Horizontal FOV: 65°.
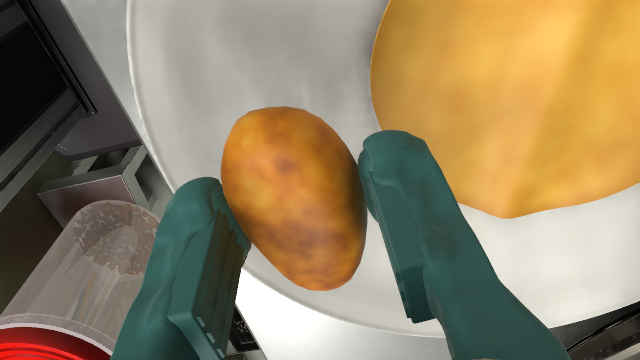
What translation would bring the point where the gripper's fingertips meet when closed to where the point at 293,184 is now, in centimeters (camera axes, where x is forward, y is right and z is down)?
(-1.9, -0.1, -0.3)

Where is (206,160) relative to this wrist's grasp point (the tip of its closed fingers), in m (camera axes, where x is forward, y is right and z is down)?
(0.033, -0.031, -0.010)

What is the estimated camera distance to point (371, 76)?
0.468 feet

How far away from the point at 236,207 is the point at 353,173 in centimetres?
2.7

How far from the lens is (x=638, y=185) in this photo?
16.3 centimetres

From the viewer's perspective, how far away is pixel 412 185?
0.332 feet

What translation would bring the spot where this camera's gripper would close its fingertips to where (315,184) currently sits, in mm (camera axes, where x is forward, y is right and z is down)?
(-19, 3, -3)

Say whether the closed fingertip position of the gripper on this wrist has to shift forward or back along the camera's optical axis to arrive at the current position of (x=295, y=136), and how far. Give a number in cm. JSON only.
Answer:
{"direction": "back", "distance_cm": 2.0}

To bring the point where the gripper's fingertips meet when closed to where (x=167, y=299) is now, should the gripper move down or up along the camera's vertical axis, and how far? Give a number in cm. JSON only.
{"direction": "down", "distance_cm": 1.9}

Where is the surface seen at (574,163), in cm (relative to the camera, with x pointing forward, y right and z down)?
(16.0, 8.1, -0.5)

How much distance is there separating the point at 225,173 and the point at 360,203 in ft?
0.100

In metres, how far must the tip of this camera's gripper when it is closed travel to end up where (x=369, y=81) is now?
0.045

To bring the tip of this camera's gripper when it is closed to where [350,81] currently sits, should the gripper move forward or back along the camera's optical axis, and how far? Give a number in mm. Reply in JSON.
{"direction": "forward", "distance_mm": 25}

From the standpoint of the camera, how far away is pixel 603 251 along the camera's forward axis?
177 millimetres

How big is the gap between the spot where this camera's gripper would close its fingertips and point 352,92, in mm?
43

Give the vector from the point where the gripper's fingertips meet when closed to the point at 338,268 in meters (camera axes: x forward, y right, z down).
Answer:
(-0.004, 0.009, 0.017)

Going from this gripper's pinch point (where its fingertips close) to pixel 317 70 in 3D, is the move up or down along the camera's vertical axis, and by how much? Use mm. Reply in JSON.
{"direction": "up", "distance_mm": 36}

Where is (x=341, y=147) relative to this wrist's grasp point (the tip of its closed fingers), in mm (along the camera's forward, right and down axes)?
(-14, 9, -11)

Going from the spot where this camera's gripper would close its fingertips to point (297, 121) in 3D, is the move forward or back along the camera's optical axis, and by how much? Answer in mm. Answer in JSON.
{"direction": "back", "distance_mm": 18}

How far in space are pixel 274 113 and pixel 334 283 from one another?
1.80 inches
